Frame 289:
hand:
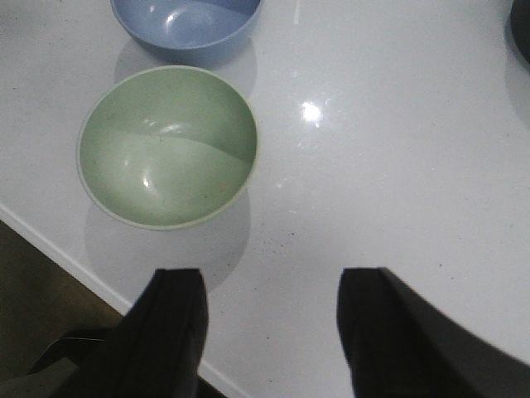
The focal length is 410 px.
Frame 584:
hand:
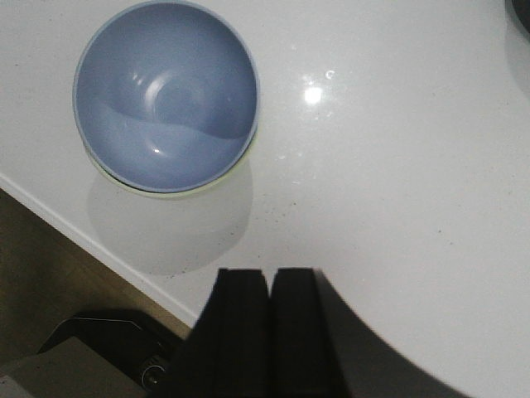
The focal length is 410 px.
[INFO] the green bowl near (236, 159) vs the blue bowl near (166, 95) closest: green bowl
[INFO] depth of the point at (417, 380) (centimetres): 7.3
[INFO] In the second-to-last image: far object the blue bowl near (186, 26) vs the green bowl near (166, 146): blue bowl
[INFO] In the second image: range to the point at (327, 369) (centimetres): 8.0
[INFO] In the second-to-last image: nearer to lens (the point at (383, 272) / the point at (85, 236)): point at (383, 272)
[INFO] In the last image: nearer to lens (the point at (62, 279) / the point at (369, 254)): point at (369, 254)
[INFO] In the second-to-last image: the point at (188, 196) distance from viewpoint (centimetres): 34.0
